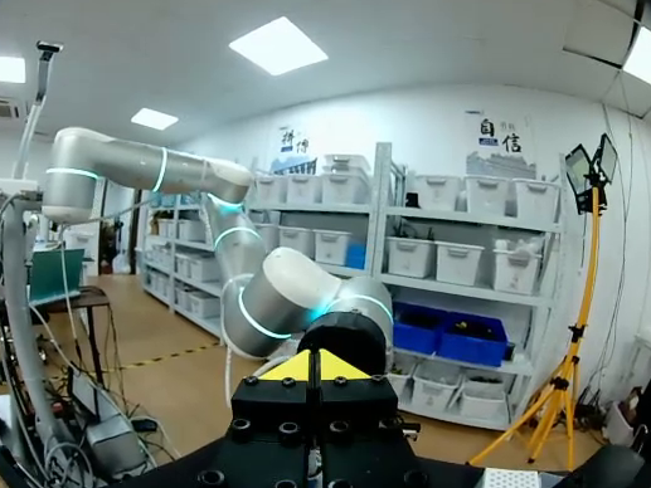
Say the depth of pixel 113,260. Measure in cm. Estimated at 429.9 cm.
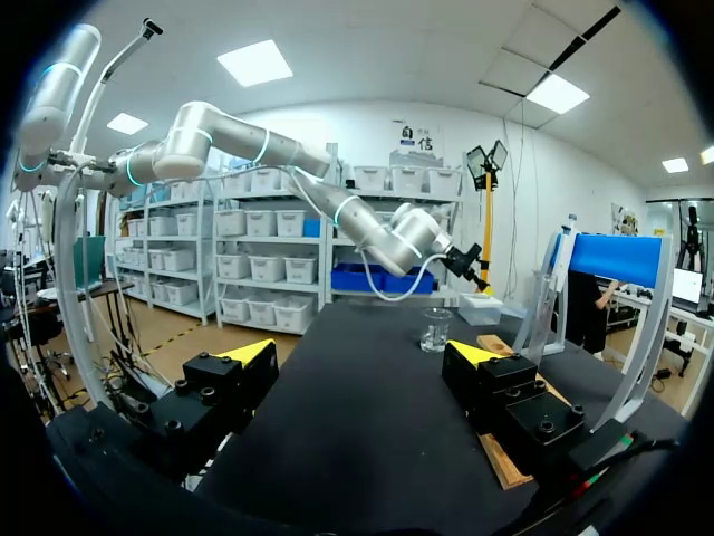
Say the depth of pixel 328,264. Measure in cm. Estimated at 197.4 cm.
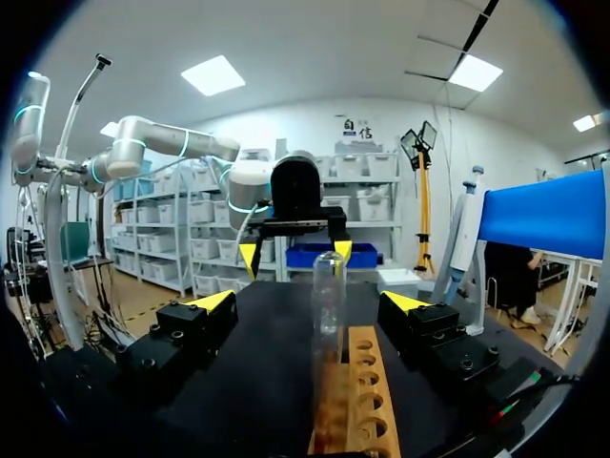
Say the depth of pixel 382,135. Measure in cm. Estimated at 223.7 cm.
